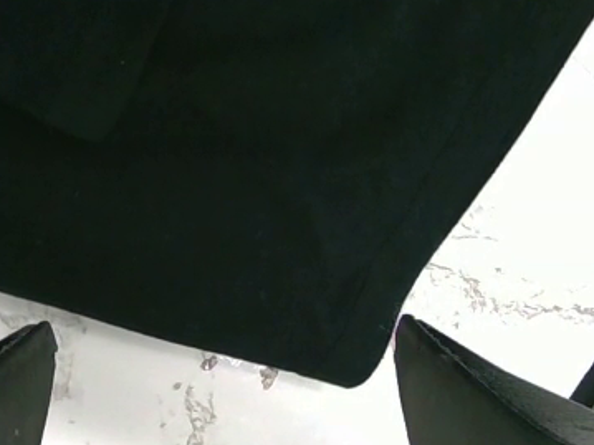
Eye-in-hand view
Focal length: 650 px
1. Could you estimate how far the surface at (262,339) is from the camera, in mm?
241 millimeters
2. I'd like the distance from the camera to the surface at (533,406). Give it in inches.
3.8 inches
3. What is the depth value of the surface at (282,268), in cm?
23.7 centimeters
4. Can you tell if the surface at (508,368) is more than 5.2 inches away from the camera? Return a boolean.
true
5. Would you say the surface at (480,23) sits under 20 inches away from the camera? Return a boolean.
true
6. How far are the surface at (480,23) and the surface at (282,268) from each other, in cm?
11.5 centimeters
